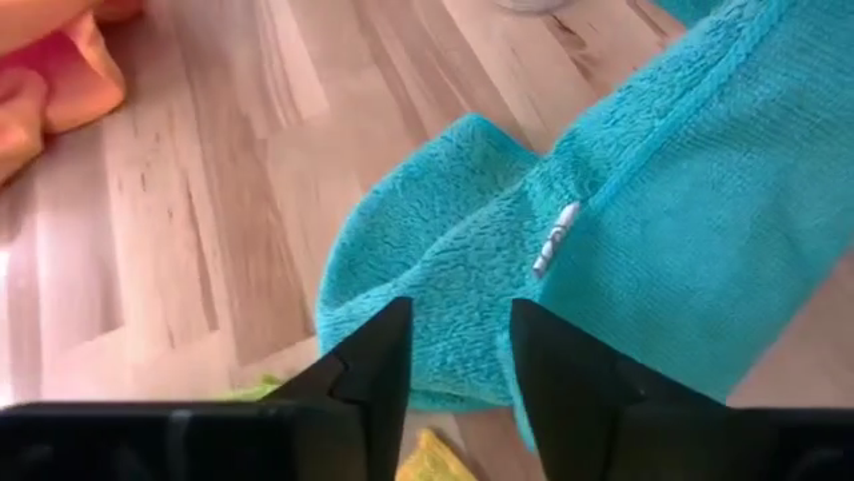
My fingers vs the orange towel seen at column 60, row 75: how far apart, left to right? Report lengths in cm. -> Looks like 23.1 cm to the left.
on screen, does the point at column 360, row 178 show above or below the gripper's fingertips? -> The point at column 360, row 178 appears above the gripper's fingertips in the photo.
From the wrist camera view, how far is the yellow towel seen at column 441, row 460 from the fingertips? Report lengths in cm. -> The fingertips are 9.5 cm from the yellow towel seen at column 441, row 460.
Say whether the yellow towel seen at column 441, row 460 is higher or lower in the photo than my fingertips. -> The yellow towel seen at column 441, row 460 is lower in the photo.
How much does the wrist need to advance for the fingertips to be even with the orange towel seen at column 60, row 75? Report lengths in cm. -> 17.7 cm more.
